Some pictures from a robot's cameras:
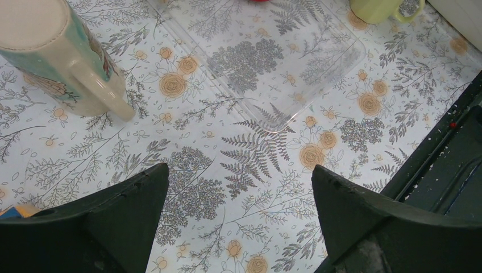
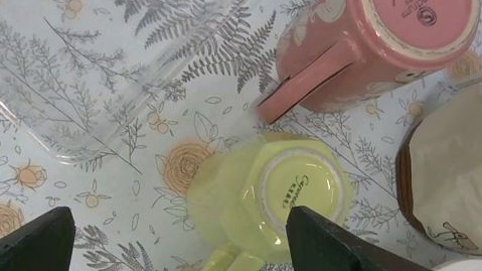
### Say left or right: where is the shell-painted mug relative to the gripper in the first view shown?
Left

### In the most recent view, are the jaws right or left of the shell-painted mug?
Left

